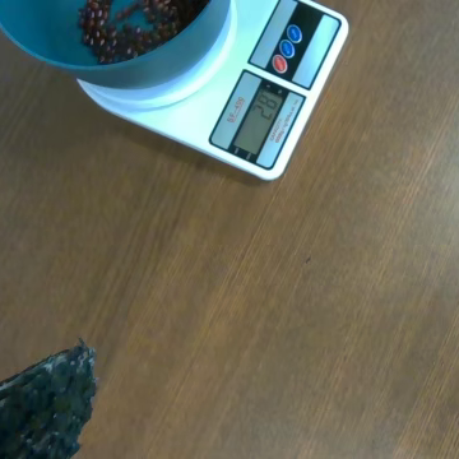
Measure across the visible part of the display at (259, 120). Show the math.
Physical size ≈ 5.1 cm
Edges: (245, 149), (273, 93)
Size in the image = √((273 - 245)² + (149 - 93)²) = 63 px
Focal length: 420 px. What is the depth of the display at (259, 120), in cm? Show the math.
Distance from the camera = focal length × physical size / size in the image = 420 × 5.1 / 63 = 34.0 cm
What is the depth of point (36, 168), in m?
0.358
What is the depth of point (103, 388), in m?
0.323
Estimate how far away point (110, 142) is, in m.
0.356
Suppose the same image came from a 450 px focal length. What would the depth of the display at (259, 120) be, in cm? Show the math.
Distance from the camera = focal length × physical size / size in the image = 450 × 5.1 / 63 = 36.4 cm
